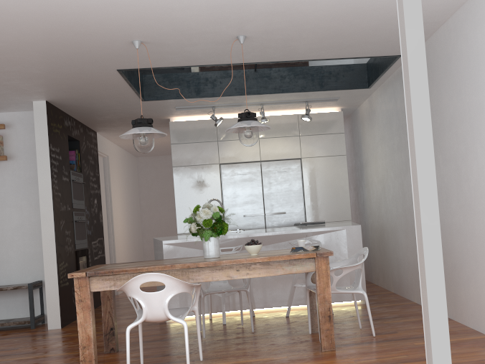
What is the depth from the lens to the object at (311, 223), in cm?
756.5
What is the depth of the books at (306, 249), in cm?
507.8
